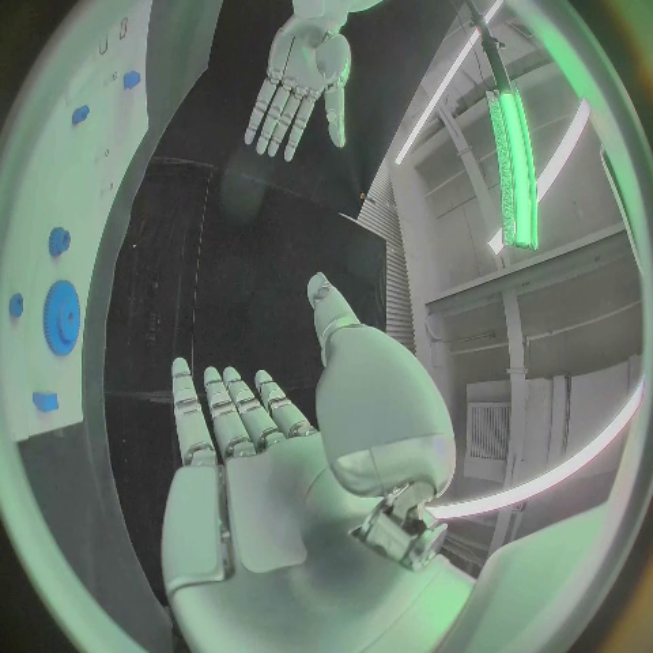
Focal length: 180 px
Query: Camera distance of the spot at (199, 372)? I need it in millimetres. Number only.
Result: 570
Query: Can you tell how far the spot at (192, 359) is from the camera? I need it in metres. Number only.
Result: 0.573
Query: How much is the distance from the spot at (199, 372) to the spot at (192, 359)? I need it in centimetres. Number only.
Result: 4.7
